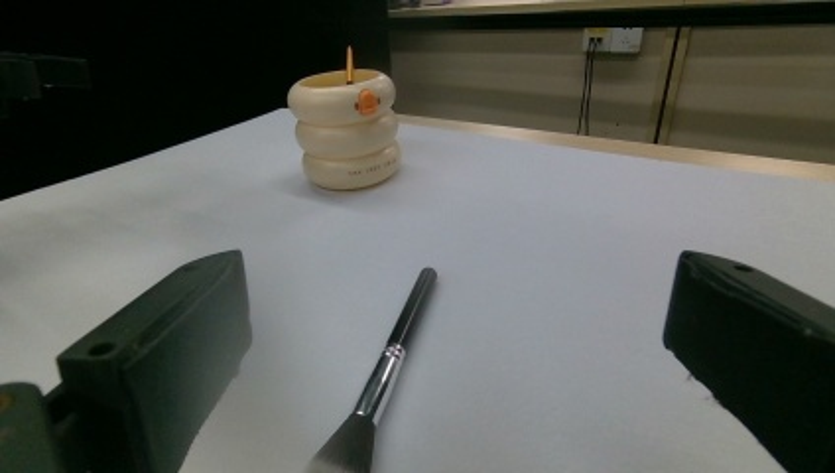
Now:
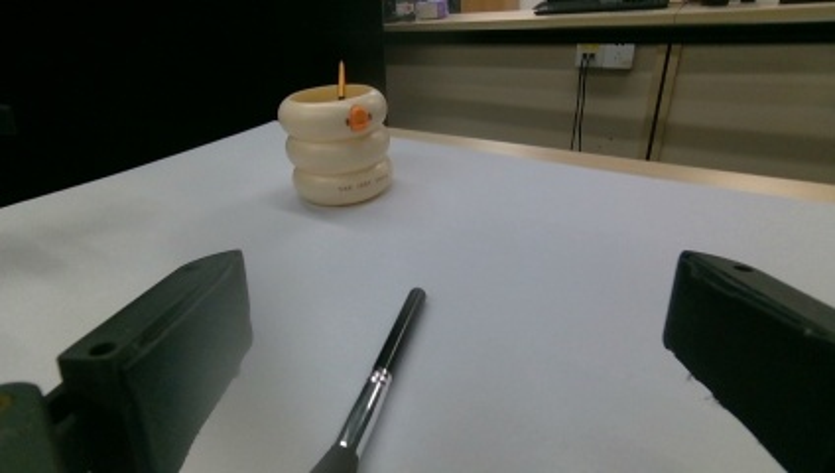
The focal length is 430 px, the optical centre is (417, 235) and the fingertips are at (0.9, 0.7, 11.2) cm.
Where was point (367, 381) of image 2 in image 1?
[381, 355]
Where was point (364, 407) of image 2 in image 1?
[379, 379]
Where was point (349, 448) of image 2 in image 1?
[366, 416]
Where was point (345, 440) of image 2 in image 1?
[362, 410]
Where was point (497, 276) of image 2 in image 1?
[505, 257]
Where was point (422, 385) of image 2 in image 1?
[433, 362]
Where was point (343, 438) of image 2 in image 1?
[360, 408]
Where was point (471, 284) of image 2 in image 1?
[480, 265]
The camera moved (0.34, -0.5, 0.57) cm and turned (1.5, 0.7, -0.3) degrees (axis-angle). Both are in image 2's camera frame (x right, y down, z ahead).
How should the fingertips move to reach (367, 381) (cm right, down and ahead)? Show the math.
Match in image 1: (381, 355)
Lens distortion: small
Corrected for the turn = (381, 355) rotated by (-1.5, -0.7, 0.3) degrees = (375, 367)
Disparity in y = 367 - 381 = -14 px
Pixels from centre = 367 - 235 = 132 px
Depth = (focal length * move down - pixels from centre * move ahead) / disparity = (430 * (-0.5) - 132 * 0.57) / (-14) = (-215 - 75.24) / (-14) = -290.24 / (-14) = 20.7 cm
Right of the camera = (x - centre x) * depth / focal length = (367 - 417) * 20.7 / 430 = -2.4 cm
Down from the camera = (y - centre y) * depth / focal length = (381 - 235) * 20.7 / 430 = 7.0 cm
Offset = (right, down, depth) - fingertips = (-2.4, 7.0, 20.7) - (0.9, 0.7, 11.2) = (-3.3, 6.3, 9.5) cm
Between the fingers? no
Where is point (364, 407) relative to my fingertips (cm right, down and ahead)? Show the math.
Match in image 1: (379, 379)
Lens distortion: small
Corrected for the turn = (379, 379) rotated by (-1.5, -0.7, 0.3) degrees = (373, 392)
Disparity in y = 392 - 407 = -15 px
Pixels from centre = 392 - 235 = 157 px
Depth = (focal length * move down - pixels from centre * move ahead) / disparity = (430 * (-0.5) - 157 * 0.57) / (-15) = (-215 - 89.49) / (-15) = -304.49 / (-15) = 20.3 cm
Right of the camera = (x - centre x) * depth / focal length = (364 - 417) * 20.3 / 430 = -2.5 cm
Down from the camera = (y - centre y) * depth / focal length = (407 - 235) * 20.3 / 430 = 8.1 cm
Offset = (right, down, depth) - fingertips = (-2.5, 8.1, 20.3) - (0.9, 0.7, 11.2) = (-3.4, 7.4, 9.1) cm
Between the fingers? no
